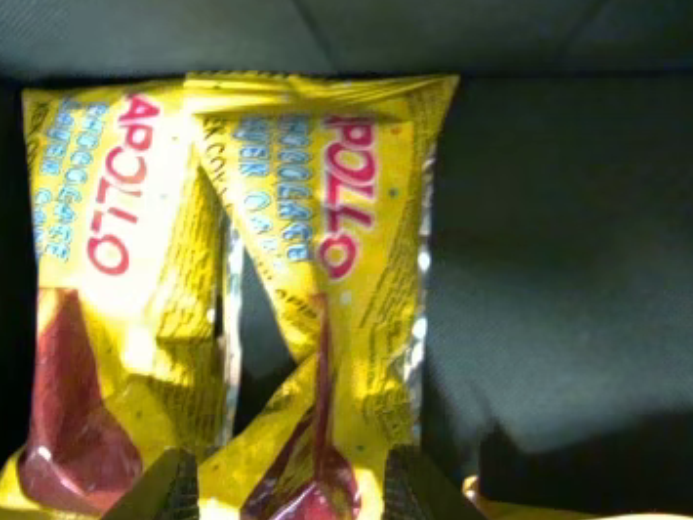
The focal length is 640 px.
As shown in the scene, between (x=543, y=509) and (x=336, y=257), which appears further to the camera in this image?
(x=543, y=509)

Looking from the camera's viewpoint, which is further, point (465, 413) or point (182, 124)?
point (465, 413)

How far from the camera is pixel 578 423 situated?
139 millimetres

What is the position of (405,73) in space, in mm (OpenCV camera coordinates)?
(11, -37, 128)

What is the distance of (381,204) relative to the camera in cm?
11.2

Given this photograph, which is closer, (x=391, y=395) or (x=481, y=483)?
(x=391, y=395)

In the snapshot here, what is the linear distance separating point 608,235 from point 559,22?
0.172 feet

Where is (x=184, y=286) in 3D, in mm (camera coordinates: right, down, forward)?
(-34, 5, 128)

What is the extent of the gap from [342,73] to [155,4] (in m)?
0.05

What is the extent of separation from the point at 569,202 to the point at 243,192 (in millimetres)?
68

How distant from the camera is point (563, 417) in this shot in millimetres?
139

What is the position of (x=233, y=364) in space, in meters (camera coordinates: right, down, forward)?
(-0.026, 0.024, 0.145)

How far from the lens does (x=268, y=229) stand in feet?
0.36

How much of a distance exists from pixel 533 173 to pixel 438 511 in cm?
8.1

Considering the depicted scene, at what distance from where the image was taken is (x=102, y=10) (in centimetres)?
8.8

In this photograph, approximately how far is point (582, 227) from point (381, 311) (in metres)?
0.05

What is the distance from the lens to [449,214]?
0.452 ft

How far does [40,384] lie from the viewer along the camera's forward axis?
11.0cm

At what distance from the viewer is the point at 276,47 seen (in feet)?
0.36

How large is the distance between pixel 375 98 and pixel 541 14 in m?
0.04

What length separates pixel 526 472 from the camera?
0.462 ft
